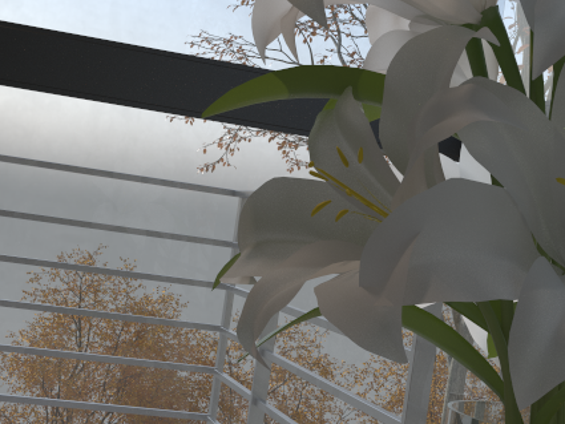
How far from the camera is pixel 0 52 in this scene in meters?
1.74

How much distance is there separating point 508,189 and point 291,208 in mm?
143

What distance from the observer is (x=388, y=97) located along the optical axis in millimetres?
667

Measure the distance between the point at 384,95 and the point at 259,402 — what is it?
6.86m

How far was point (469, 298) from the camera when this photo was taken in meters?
0.55

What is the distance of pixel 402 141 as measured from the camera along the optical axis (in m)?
0.66

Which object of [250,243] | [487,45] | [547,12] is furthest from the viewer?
[487,45]

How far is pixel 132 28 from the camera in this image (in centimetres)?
429

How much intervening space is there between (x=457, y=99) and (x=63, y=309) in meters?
7.33

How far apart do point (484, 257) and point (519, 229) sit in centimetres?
3

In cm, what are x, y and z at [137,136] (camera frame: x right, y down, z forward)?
(-52, -27, 424)

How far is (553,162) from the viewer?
0.61m

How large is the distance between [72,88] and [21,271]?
2.43m

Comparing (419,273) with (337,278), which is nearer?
(419,273)

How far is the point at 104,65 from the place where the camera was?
1.78m

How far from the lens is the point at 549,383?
535 millimetres

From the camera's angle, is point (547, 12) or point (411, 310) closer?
point (547, 12)

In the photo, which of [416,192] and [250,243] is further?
[250,243]

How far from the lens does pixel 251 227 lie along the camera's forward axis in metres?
0.70

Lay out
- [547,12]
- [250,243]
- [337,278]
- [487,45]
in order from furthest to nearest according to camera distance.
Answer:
[487,45], [250,243], [337,278], [547,12]

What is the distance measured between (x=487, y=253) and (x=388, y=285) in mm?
56

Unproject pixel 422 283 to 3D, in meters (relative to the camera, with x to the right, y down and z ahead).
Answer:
(0.07, 0.03, 0.56)

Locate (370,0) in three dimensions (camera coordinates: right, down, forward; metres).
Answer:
(0.06, -0.14, 0.76)
